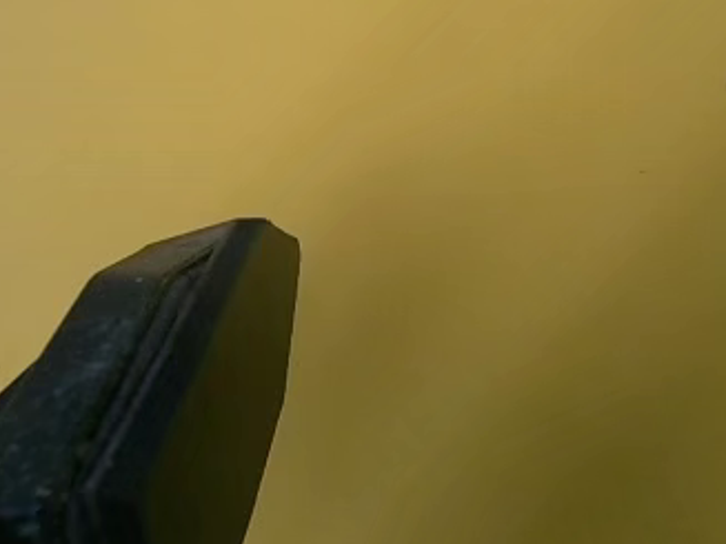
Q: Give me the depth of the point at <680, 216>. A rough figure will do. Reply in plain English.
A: Somewhere near 11 cm.
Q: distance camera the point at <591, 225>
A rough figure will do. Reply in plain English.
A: The point at <591, 225> sits about 11 cm away.
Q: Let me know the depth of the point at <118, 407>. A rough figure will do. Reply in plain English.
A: 7 cm.
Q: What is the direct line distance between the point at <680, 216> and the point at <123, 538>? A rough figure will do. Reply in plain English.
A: It comes to 7 cm.
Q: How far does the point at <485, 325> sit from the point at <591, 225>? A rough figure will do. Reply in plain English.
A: Looks like 2 cm.
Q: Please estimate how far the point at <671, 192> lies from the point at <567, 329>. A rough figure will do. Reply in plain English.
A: Somewhere around 2 cm.
